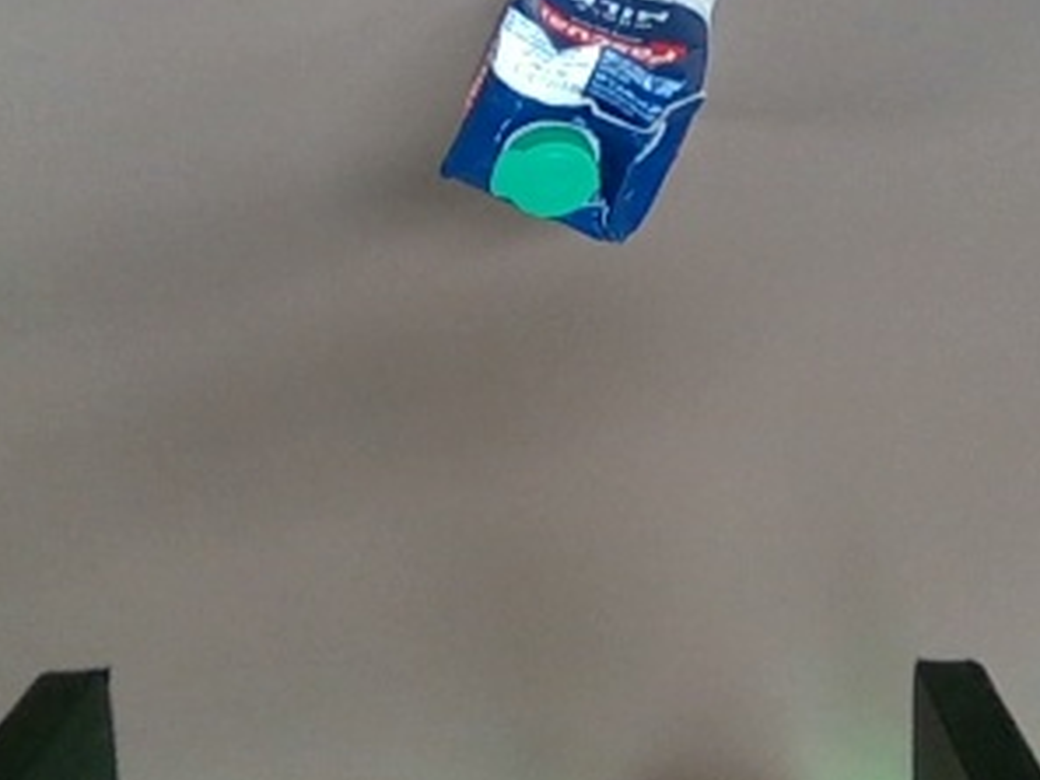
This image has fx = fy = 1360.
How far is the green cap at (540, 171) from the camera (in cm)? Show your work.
Real span ~ 3.3 cm
Endpoints: (495, 171), (597, 171)
Span in the image = 597 - 495 = 102 px
Distance = focal length * real span / span in the image = 1360 * 3.3 / 102 = 44.0 cm
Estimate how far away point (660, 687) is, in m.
0.713
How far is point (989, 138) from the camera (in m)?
0.637
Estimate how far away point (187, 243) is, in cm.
66.1
